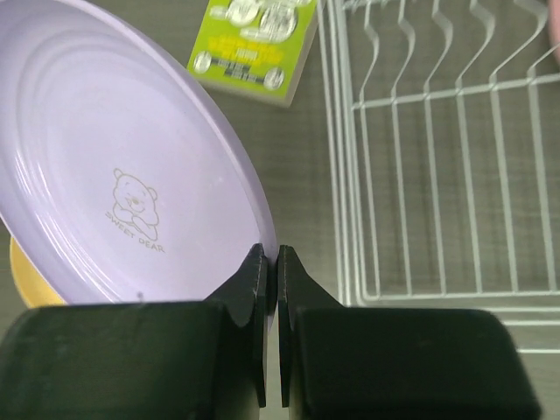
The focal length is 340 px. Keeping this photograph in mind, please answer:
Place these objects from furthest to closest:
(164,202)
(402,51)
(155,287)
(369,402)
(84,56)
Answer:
(402,51)
(155,287)
(164,202)
(84,56)
(369,402)

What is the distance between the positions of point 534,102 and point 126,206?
14.49 inches

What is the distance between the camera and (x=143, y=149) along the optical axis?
157 millimetres

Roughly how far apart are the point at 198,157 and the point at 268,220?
0.141 feet

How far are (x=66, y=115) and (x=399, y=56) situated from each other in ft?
1.047

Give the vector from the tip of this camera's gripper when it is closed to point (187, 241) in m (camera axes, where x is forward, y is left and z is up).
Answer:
(0.026, 0.045, 0.001)

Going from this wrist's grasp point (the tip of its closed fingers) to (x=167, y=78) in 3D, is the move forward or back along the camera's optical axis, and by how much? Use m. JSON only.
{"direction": "back", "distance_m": 0.022}

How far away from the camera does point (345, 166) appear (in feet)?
1.204

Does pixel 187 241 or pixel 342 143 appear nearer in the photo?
pixel 187 241

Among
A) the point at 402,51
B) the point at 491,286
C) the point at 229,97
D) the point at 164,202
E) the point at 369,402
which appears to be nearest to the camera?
the point at 369,402

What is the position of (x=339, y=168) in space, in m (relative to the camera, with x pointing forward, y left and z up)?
(0.369, -0.062, 0.044)

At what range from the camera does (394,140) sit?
356 mm

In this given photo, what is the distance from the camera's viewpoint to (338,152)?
370mm

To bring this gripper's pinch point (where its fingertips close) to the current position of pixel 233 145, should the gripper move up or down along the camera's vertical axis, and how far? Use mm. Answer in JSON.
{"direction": "up", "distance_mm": 40}

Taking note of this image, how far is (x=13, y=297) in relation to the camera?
0.472 meters

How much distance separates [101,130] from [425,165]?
11.65 inches

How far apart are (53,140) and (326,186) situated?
25.5 centimetres

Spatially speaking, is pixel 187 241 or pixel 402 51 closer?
pixel 187 241

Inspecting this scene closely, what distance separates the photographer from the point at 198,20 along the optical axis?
0.421m

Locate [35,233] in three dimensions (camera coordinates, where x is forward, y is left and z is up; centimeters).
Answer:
(21.7, 15.7, -1.5)

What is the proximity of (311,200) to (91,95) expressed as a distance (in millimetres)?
255

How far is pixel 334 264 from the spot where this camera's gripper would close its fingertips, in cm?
22.7

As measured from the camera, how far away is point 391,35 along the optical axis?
36.0cm

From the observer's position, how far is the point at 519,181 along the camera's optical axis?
32.4 cm

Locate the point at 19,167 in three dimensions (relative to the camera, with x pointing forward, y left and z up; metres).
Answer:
(0.199, 0.153, 0.025)

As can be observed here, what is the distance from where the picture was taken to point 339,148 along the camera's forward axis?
0.370 metres

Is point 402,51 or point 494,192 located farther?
point 402,51
